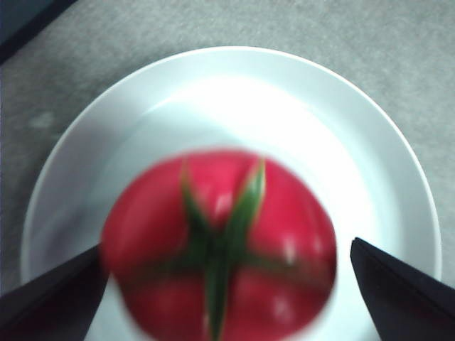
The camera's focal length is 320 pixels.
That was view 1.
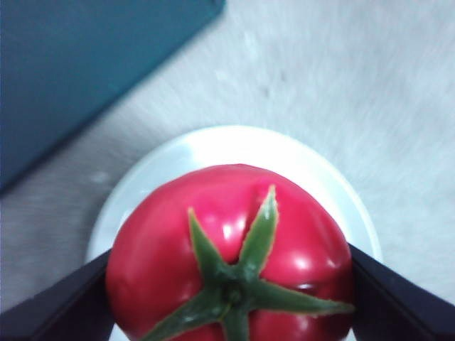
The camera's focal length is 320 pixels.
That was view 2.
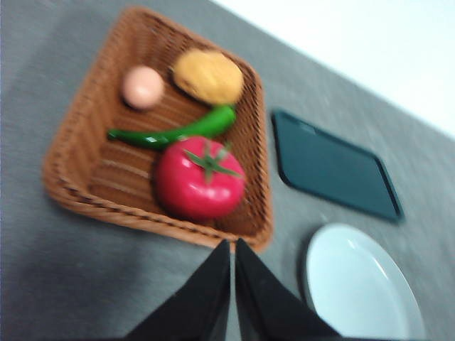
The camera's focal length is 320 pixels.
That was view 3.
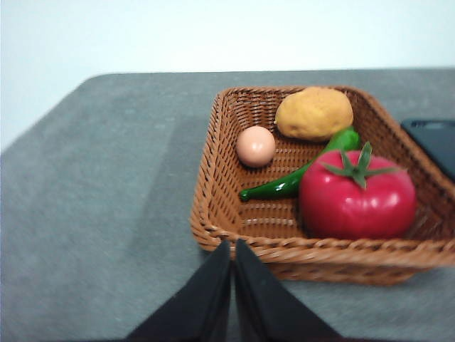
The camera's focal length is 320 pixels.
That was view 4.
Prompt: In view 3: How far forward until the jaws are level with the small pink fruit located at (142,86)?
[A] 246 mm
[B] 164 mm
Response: A

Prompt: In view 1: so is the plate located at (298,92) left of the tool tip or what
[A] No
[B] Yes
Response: A

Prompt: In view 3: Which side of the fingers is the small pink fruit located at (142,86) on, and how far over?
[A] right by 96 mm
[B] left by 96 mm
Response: B

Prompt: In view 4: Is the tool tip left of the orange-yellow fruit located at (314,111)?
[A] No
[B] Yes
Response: B

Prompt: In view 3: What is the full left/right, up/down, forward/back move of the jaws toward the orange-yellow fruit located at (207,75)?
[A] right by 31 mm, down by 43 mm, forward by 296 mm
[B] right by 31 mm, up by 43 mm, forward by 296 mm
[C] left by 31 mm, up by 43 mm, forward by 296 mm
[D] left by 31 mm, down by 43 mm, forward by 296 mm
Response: C

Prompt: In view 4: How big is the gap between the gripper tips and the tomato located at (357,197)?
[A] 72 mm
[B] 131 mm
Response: B

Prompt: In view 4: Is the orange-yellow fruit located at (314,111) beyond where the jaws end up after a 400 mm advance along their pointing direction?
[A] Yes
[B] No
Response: B

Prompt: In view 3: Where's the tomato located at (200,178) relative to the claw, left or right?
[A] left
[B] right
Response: A

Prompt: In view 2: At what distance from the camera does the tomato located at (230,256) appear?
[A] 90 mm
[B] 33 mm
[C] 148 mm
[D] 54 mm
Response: A

